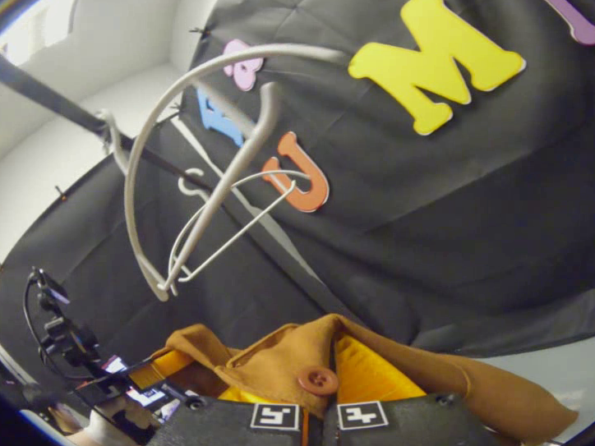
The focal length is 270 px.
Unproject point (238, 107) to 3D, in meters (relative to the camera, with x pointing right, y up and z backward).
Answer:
(-0.244, 0.525, -0.946)

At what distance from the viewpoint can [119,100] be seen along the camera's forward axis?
159.7 cm

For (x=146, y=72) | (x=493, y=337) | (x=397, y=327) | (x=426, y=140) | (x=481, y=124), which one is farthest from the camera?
(x=146, y=72)

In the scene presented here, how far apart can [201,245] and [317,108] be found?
33.10 inches

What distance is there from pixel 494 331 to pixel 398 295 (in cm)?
45.2

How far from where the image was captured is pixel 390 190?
67.4 centimetres

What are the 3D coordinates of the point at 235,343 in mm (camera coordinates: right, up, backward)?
(-317, -668, -1144)

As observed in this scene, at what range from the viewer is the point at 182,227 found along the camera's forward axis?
1166 millimetres

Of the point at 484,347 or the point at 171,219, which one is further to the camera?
the point at 171,219

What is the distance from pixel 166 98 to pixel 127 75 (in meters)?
2.483

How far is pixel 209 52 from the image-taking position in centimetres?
85.5

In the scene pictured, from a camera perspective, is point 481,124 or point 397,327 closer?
point 481,124

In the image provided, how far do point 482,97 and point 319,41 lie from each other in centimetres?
45.5

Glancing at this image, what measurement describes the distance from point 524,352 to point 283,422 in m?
1.215

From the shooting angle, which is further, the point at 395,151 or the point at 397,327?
the point at 397,327

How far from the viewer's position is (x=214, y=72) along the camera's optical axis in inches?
36.25

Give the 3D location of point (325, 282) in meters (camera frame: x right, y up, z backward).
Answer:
(0.120, -0.300, -1.144)

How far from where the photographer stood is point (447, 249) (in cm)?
66.7

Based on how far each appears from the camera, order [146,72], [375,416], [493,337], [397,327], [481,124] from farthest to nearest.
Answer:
[146,72]
[397,327]
[493,337]
[481,124]
[375,416]

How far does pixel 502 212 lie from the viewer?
0.498 metres

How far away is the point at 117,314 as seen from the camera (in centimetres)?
98.4

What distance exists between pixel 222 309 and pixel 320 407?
3.970 feet

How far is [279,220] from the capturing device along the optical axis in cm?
112.0
